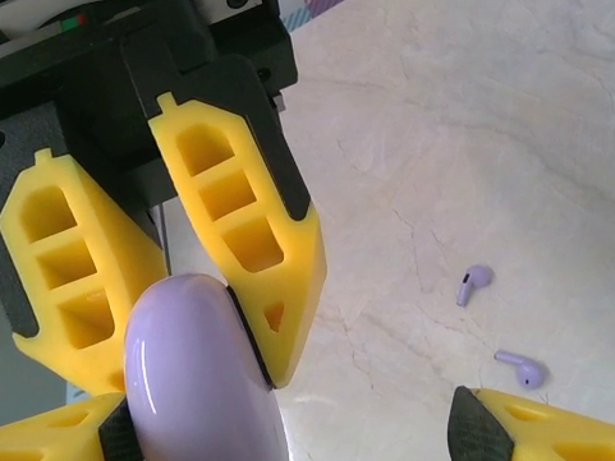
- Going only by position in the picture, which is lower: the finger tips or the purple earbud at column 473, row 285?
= The finger tips.
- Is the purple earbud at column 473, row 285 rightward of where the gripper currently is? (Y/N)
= Y.
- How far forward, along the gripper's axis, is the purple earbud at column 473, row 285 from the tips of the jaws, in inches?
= 9.8
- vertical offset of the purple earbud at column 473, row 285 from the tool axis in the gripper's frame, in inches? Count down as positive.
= 5.1
